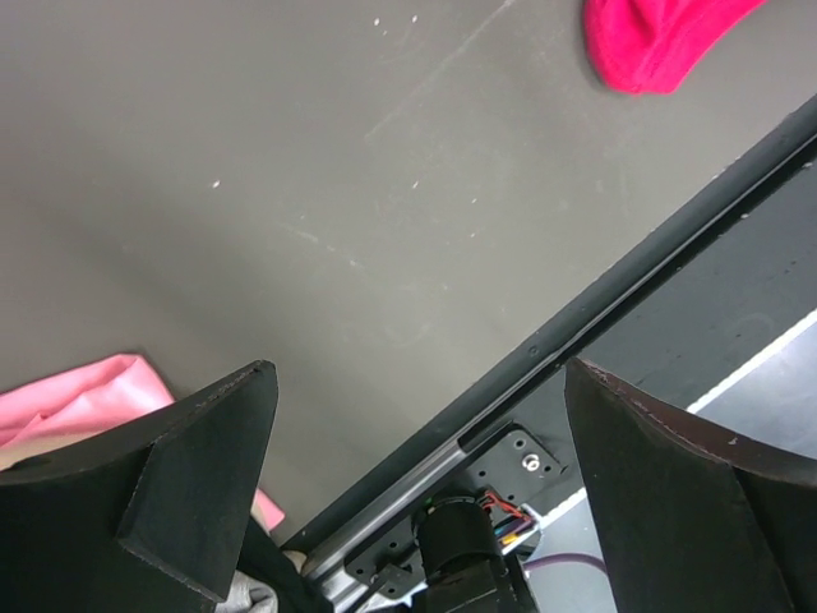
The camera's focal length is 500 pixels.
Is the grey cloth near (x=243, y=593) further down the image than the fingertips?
yes

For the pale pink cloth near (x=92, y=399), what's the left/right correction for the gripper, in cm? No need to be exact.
left: 21 cm

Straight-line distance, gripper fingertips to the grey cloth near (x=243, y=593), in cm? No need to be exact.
22 cm

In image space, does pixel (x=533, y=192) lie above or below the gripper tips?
above

